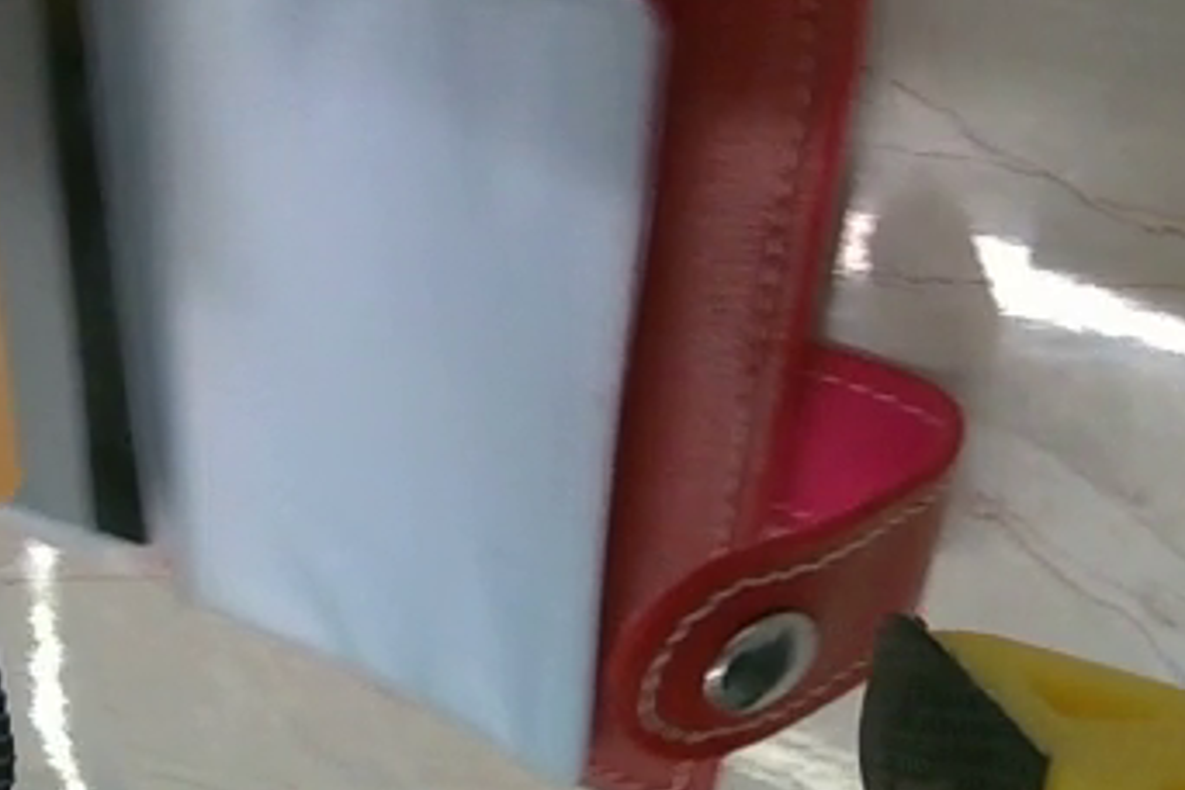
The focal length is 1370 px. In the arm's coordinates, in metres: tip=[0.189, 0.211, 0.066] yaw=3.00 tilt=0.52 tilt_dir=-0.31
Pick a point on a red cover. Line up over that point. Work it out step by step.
Red cover: pixel (781, 459)
Where the gripper would land: (692, 373)
Error right in the image: about 0.009 m
Error up in the image: about -0.009 m
Image right, in the arm's axes = (cos(yaw), sin(yaw)) = (cos(3.00), sin(3.00)) = (-0.990, 0.141)
Image up, in the arm's axes = (-sin(yaw), cos(yaw)) = (-0.141, -0.990)
Move = error right * image right + error up * image up = 0.009 * (-0.990, 0.141) + (-0.009) * (-0.141, -0.990) = (-0.008, 0.010) m
Target = tip + move = (0.189, 0.211) + (-0.008, 0.010) = (0.181, 0.221) m
Length of the move = sqrt((-0.008)^2 + 0.010^2) = 0.013 m
Lined up before the move (within 0.02 m)? 0.013 < 0.02, so yes
